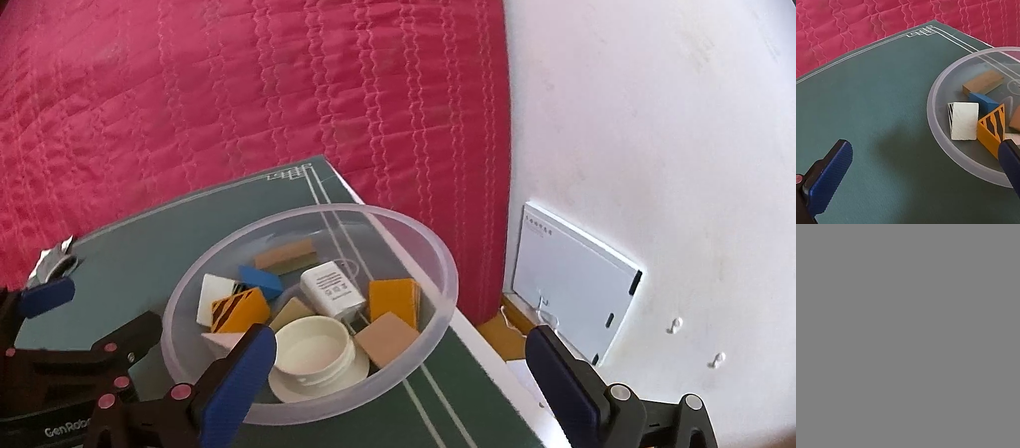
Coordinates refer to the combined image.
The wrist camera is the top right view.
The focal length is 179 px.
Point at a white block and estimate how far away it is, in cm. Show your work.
Position in the image: (964, 120)
Opposite edges: (963, 102), (963, 140)
Span in the image = 140 - 102 = 38 px
Real span ≈ 4.2 cm
Distance = focal length × real span / span in the image = 179 × 4.2 / 38 = 19.8 cm
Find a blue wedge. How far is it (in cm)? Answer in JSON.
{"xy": [984, 102], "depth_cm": 20.7}
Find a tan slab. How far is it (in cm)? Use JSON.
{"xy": [983, 82], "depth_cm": 24.7}
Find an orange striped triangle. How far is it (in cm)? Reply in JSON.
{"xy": [991, 125], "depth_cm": 16.8}
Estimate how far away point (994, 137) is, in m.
0.158
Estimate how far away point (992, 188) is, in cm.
14.2
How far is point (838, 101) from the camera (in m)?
0.305
